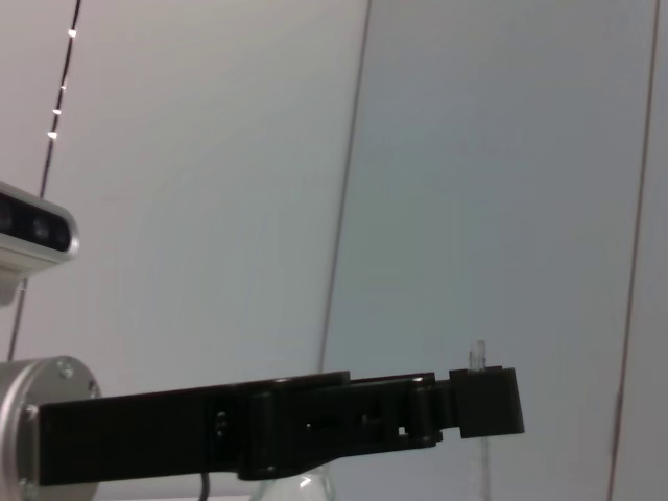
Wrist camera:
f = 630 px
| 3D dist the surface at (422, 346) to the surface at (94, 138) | 42.3 cm |
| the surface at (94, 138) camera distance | 69.8 cm |
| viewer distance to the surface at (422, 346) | 68.0 cm |
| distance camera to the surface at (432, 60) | 75.9 cm |
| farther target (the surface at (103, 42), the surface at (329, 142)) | the surface at (329, 142) |
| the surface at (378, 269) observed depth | 76.6 cm |
